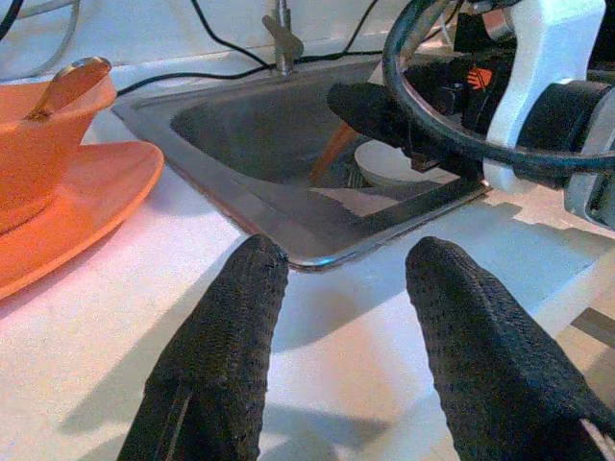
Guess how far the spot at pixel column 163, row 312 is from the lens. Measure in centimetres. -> 14.9
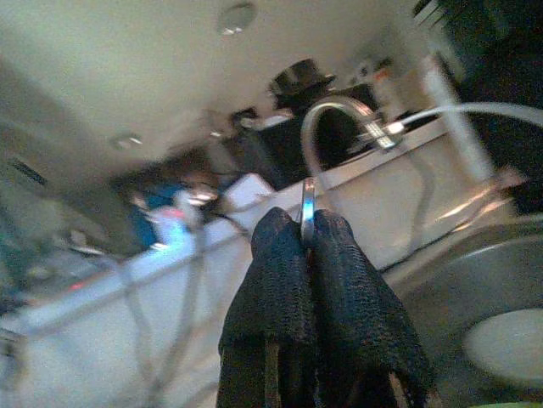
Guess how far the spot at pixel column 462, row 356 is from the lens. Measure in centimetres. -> 56.2
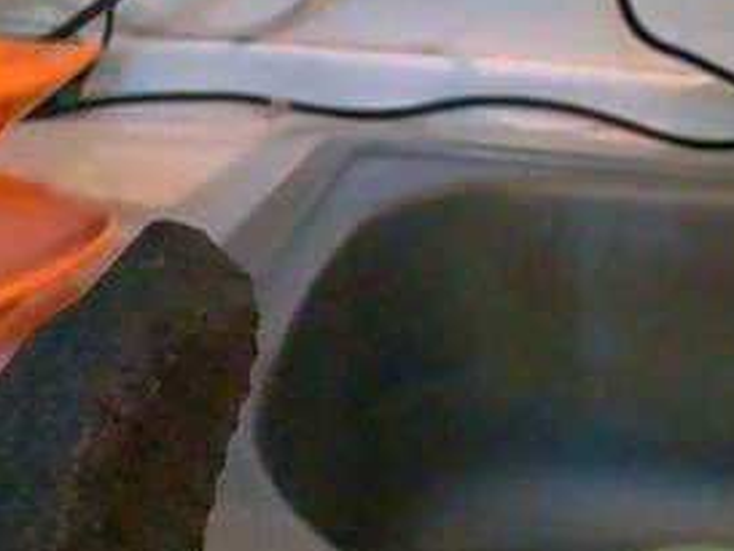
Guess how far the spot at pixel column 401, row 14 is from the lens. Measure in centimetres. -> 55.6
